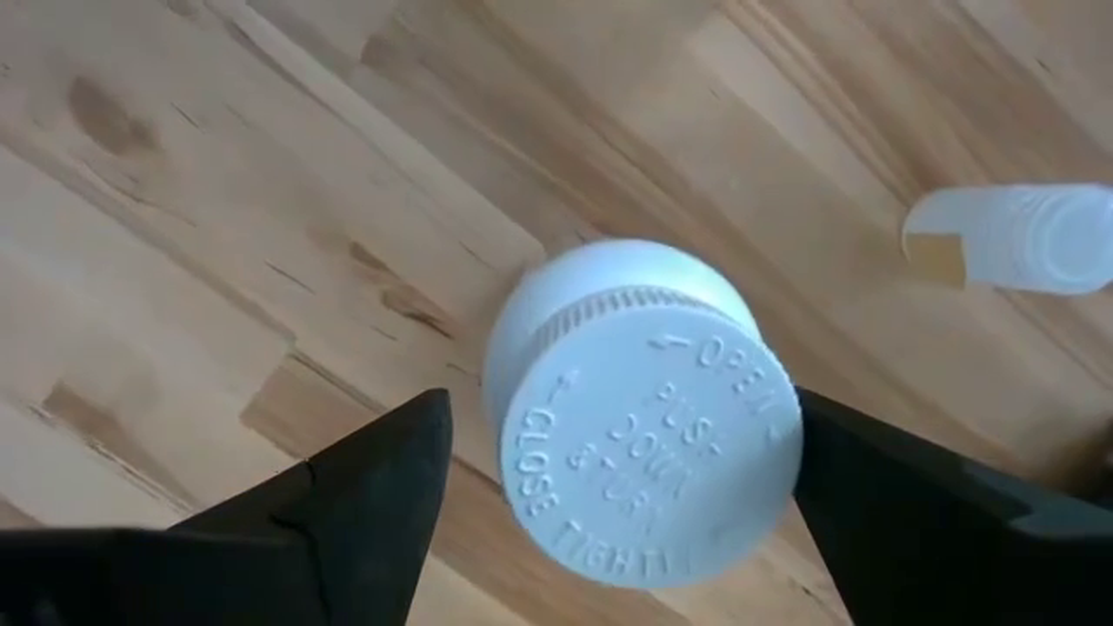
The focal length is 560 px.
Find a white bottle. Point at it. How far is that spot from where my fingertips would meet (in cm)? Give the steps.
Where the fingertips would meet: pixel (621, 410), depth ~ 10.9 cm
White bottle: pixel (1011, 235), depth ~ 16.4 cm
Forward = object depth - fingertip depth = 16.4 - 10.9 = 5.5 cm
Right of the fingertips ~ 12.0 cm
Down from the fingertips ~ -4.2 cm
Straight-line distance = sqrt(forward**2 + right**2 + down**2) = sqrt(5.5**2 + 12.0**2 + (-4.2)**2) = 13.9 cm
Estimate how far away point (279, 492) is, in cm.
6.5
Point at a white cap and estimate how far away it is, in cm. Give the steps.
Location: (639, 393)
Edge pixels: (499, 443), (790, 381)
Size in the image = sqrt((790 - 499)**2 + (443 - 381)**2) = 298 px
Physical size ~ 4.7 cm
Distance from the camera = focal length * physical size / size in the image = 560 * 4.7 / 298 = 8.8 cm
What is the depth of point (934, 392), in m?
0.229
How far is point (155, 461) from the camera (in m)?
0.225
